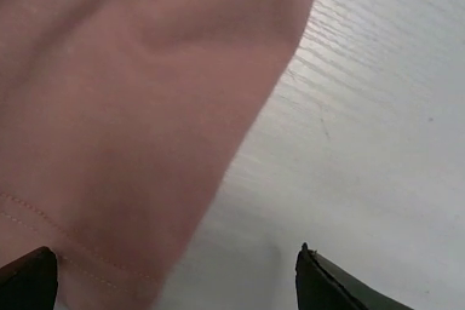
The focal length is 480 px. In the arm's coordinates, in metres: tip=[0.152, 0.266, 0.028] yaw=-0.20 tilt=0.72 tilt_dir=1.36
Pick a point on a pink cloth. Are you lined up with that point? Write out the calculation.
Pink cloth: pixel (33, 79)
Spot straight below the gripper: (177, 247)
Error right in the image ≈ -0.047 m
Error up in the image ≈ 0.056 m
Image right, in the arm's axes = (cos(yaw), sin(yaw)) = (cos(-0.20), sin(-0.20)) = (0.980, -0.199)
Image up, in the arm's axes = (-sin(yaw), cos(yaw)) = (0.199, 0.980)
Move = error right × image right + error up × image up = -0.047 × (0.980, -0.199) + 0.056 × (0.199, 0.980) = (-0.035, 0.064) m
Target = tip + move = (0.152, 0.266) + (-0.035, 0.064) = (0.117, 0.330) m
Length of the move = √((-0.035)² + 0.064²) = 0.073 m
Lined up (within 0.02 m)? 0.073 ≥ 0.02, so no
